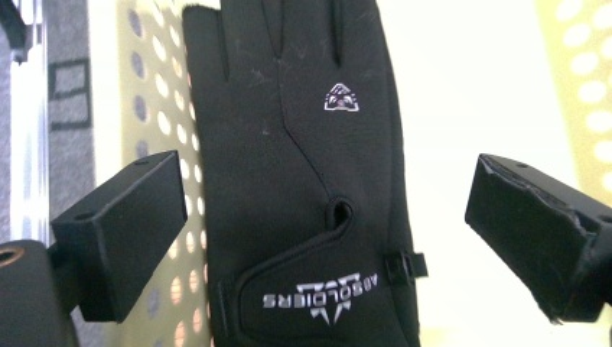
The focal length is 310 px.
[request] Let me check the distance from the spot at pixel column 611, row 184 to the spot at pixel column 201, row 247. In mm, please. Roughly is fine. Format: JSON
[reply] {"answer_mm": 196}
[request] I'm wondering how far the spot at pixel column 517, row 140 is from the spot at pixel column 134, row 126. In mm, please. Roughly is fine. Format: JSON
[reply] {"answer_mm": 182}
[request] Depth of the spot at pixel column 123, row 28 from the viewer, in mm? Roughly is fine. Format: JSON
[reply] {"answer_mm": 96}
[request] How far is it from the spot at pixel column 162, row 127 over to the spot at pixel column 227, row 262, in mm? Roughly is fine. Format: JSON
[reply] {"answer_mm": 56}
